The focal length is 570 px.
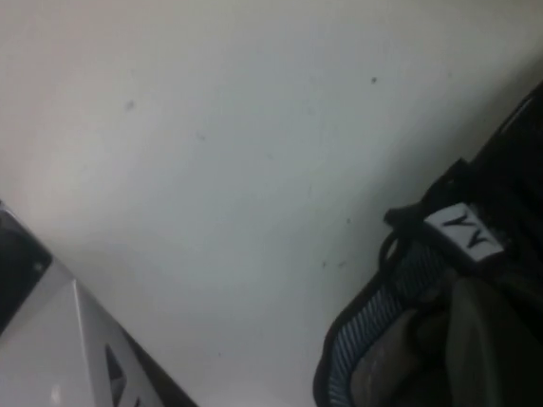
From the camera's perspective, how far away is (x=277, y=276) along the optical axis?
14.56 inches

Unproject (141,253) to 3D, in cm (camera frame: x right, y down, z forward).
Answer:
(-9.6, 3.7, 42.3)

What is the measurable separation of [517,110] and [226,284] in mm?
209

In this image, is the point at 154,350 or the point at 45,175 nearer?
the point at 154,350

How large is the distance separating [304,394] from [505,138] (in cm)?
18.6

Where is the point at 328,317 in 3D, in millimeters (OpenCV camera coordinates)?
(35, 70, 348)

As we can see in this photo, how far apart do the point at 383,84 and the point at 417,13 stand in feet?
0.173

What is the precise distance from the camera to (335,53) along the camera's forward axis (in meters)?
0.396

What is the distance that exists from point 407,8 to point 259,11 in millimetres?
114

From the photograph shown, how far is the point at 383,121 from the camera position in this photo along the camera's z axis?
0.365 m

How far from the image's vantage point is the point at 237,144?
1.344 ft

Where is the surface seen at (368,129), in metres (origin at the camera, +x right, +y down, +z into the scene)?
(0.062, -0.048, 0.368)

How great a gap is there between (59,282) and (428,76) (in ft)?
1.023

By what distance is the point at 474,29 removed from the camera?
1.172ft

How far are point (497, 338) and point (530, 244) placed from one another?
21.5cm

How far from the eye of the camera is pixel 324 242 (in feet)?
1.182

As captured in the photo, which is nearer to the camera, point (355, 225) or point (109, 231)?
point (355, 225)

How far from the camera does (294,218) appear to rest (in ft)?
1.227

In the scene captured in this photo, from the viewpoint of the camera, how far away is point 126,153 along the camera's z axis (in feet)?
1.487

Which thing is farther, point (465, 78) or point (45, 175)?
point (45, 175)

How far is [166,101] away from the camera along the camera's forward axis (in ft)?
1.474
